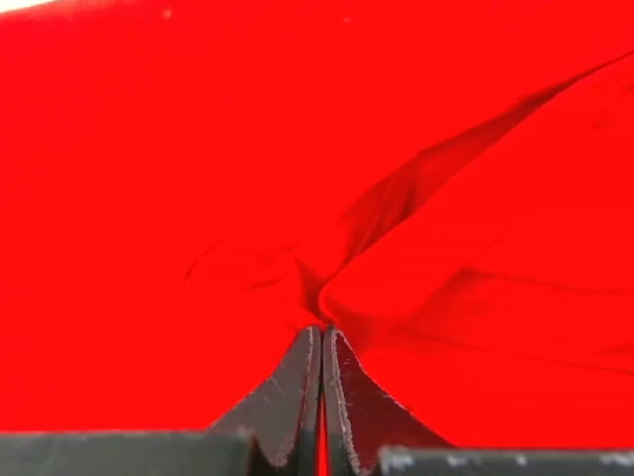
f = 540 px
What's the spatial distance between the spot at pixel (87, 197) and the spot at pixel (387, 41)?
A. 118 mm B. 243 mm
A
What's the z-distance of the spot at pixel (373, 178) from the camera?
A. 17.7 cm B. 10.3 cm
A
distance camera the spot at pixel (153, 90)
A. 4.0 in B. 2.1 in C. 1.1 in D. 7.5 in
D
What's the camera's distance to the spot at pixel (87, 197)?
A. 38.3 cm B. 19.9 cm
B
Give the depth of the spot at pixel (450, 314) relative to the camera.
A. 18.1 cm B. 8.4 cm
A
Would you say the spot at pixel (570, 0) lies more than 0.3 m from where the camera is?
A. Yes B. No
B
